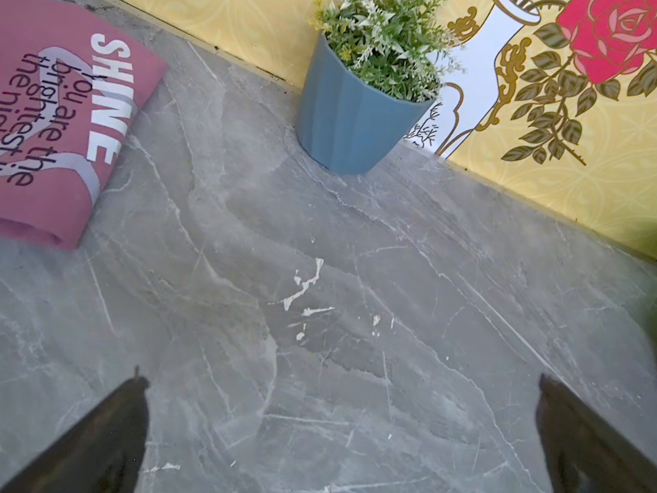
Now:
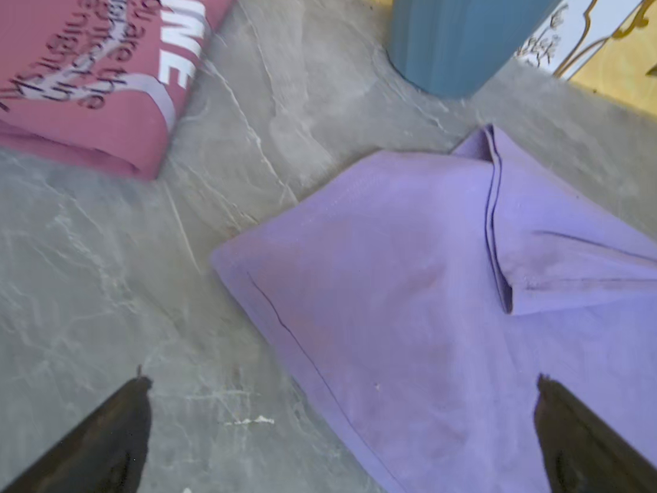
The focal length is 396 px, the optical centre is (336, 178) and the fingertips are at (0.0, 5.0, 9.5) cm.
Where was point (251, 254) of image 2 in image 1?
[167, 317]
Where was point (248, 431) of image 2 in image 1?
[155, 478]
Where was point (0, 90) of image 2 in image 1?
out of view
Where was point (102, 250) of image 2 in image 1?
[20, 316]
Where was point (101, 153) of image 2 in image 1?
[25, 226]
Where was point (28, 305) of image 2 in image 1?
out of view
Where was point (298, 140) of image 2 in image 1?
[213, 211]
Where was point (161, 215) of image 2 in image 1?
[80, 282]
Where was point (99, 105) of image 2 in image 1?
[27, 182]
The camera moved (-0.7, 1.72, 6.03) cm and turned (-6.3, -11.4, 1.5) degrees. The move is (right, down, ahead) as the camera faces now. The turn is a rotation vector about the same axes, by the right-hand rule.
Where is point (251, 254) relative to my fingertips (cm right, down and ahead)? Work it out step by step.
Same point in image 1: (167, 317)
Lens distortion: small, but non-square pixels can throw off triangulation
Depth ≈ 25.1 cm
Right of the camera ≈ -5.4 cm
Down from the camera ≈ 4.5 cm
From the fingertips = (right, down, depth) − fingertips = (-5.4, 4.5, 25.1) − (0.0, 5.0, 9.5) = (-5.4, -0.5, 15.6) cm
Would closing now pinch that exact spot? no
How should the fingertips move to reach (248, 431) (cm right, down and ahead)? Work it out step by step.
Same point in image 1: (155, 478)
Lens distortion: small, but non-square pixels can throw off triangulation
Depth ≈ 20.1 cm
Right of the camera ≈ -4.5 cm
Down from the camera ≈ 12.1 cm
From the fingertips = (right, down, depth) − fingertips = (-4.5, 12.1, 20.1) − (0.0, 5.0, 9.5) = (-4.5, 7.1, 10.6) cm
Would closing now pinch that exact spot? no
